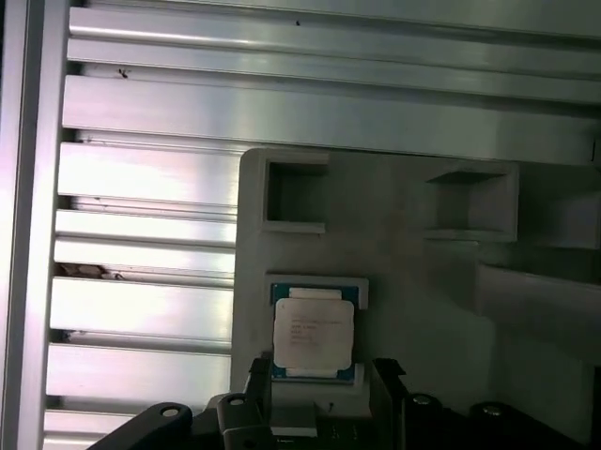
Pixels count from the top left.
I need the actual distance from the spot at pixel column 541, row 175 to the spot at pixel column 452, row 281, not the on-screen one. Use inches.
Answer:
3.3 inches
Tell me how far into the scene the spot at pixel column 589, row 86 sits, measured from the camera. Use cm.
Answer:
22.4 centimeters
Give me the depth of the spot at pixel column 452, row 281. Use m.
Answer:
0.217 meters
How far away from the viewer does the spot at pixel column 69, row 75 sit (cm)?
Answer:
21.7 centimeters
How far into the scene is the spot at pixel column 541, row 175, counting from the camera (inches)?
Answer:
8.6 inches
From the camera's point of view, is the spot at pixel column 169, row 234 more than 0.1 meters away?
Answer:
Yes
